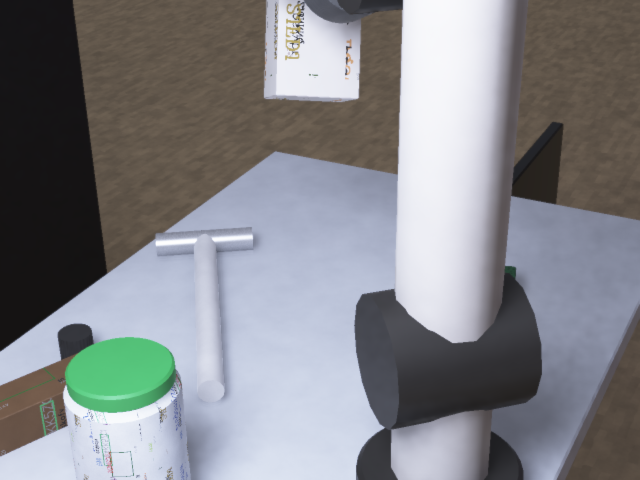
The jar @ (126, 412) closer than the cap @ (74, 339)? Write 1 for yes and 0 for no.
1
How far back is the hammer @ (206, 296) relative to point (38, 419), as seen by the camera (centimeters)?
Depth difference is 17.1 cm.
Please compute the straight-line distance between the jar @ (126, 412) and point (213, 140). Use centimeters.
Straight line: 291.8 cm.
Say how far point (38, 419) is from the hammer @ (206, 296). Use centimeters.
Best guess: 23.4 cm.
What distance separates the cap @ (74, 339) from point (62, 380) (centimeters)?
roughly 8.0 cm
Give me the range from the camera to point (494, 473). Use centimeters.
It's about 83.3 cm away.
Point (296, 474) from point (494, 473), distance (centimeters)?
It's about 16.6 cm.
Any idea how far point (259, 3) is from point (79, 469) (centimeters)?
Just about 455.7 cm.
